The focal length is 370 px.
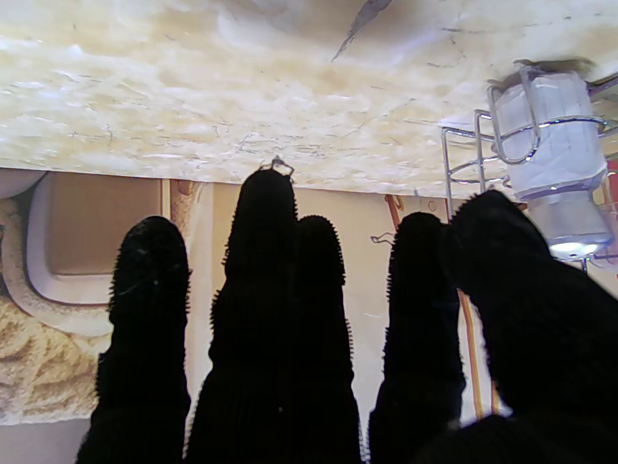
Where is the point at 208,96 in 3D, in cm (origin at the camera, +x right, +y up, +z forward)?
(-5.5, 7.5, 20.9)

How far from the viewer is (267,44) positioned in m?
0.166

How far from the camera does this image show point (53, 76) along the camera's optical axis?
187mm

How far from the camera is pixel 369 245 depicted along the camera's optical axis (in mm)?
436

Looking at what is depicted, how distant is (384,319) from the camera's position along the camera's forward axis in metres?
0.420

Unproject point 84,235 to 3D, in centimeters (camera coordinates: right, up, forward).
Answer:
(-18.7, -0.3, 31.7)

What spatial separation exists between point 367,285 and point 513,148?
0.865 feet

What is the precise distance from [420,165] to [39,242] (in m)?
0.328

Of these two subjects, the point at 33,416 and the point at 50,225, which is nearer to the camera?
the point at 33,416

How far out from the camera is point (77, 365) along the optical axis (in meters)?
0.287

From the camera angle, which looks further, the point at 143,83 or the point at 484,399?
the point at 484,399

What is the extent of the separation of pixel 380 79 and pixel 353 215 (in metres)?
0.248

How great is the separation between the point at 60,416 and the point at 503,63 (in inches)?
14.46

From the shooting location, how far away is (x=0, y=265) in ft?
0.945

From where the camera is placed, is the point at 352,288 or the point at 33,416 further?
the point at 352,288

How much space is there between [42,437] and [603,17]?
16.20 inches

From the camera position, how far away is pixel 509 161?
0.599ft

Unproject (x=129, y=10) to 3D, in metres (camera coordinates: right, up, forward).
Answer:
(-0.069, 0.085, 0.145)

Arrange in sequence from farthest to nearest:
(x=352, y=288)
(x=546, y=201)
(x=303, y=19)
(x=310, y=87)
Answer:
1. (x=352, y=288)
2. (x=310, y=87)
3. (x=546, y=201)
4. (x=303, y=19)

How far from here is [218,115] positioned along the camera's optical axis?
23.1 centimetres

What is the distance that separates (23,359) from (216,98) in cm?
23.6

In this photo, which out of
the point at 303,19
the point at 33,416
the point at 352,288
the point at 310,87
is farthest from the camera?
the point at 352,288

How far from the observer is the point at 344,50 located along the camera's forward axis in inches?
6.71
